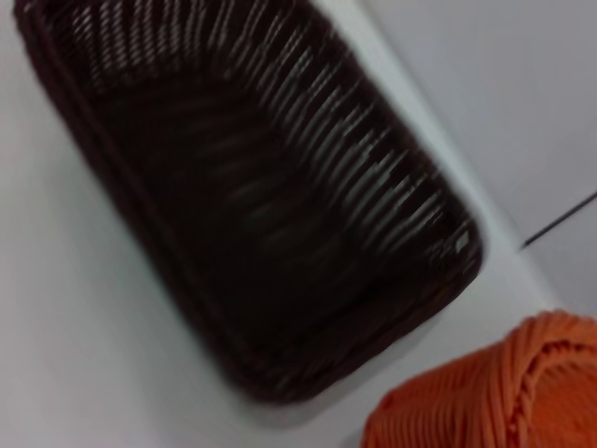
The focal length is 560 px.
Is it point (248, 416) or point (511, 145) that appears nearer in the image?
point (248, 416)

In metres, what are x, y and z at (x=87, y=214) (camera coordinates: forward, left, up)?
(0.376, 0.144, 0.007)

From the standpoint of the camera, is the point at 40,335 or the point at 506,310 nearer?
the point at 40,335

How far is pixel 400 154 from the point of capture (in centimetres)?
41.0

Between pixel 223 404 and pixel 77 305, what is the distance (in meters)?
0.107

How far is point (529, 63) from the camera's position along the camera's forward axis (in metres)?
0.483

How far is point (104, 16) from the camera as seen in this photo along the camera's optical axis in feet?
1.272

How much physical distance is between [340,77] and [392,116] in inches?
2.01

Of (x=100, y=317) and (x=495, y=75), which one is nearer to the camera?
(x=100, y=317)

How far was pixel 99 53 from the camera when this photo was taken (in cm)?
40.5

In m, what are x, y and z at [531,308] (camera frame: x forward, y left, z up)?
(0.474, -0.189, -0.069)

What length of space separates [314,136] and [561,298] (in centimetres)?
25.7

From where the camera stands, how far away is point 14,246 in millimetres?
349

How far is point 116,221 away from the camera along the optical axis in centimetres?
38.1

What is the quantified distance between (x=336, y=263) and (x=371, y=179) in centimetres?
6.9

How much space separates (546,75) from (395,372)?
27.8cm

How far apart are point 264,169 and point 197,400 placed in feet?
0.593

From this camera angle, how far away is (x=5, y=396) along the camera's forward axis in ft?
1.013

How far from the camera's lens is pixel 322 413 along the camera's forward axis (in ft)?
1.208

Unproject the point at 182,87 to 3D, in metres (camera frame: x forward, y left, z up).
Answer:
(0.448, 0.097, 0.109)

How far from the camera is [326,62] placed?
430mm
